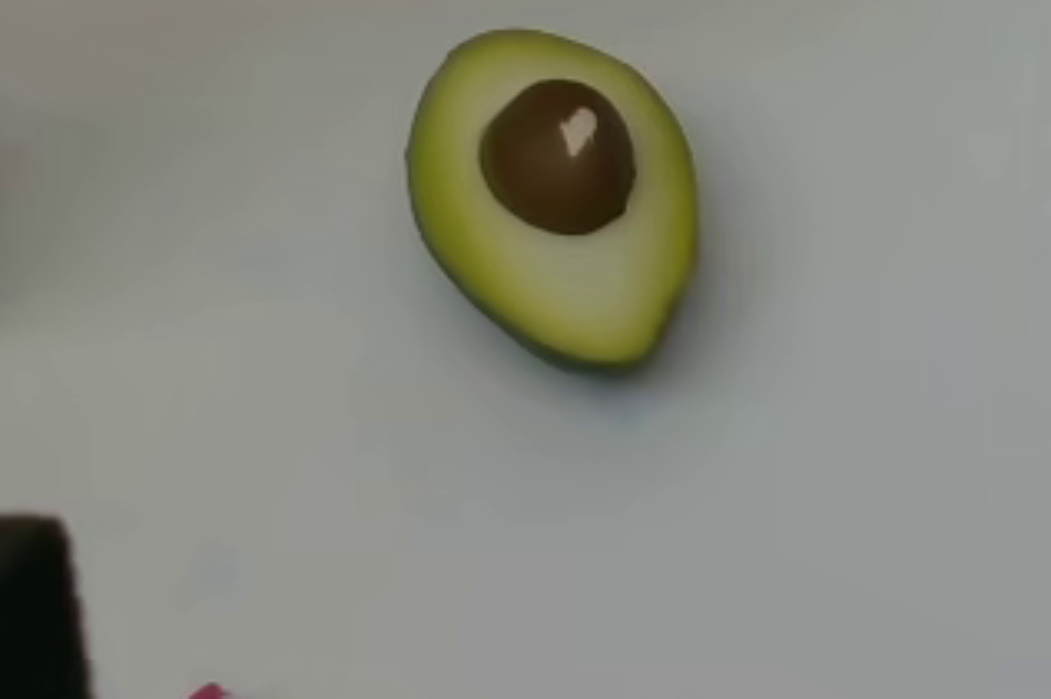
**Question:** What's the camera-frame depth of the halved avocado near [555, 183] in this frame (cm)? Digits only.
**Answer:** 44.1

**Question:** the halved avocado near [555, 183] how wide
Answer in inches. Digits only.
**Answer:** 2.8

